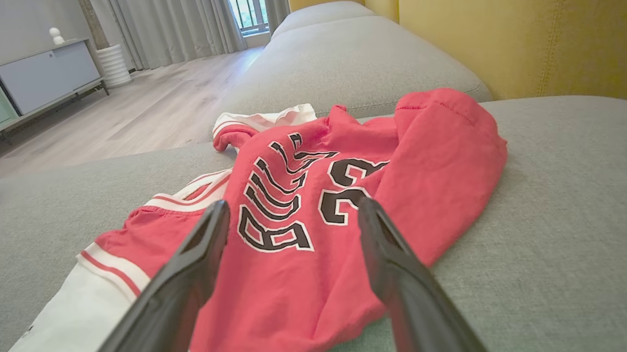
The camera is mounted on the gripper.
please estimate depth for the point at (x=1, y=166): approximately 161.6 cm
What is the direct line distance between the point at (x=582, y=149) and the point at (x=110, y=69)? approximately 349.4 cm
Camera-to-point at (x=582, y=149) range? approximately 28.8 cm
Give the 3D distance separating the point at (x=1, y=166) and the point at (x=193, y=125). approximately 113.8 cm
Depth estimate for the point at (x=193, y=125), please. approximately 165.1 cm
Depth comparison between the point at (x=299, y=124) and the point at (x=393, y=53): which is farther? the point at (x=393, y=53)
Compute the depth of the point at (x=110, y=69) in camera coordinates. approximately 285.8 cm
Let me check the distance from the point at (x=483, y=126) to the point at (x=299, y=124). approximately 17.5 cm
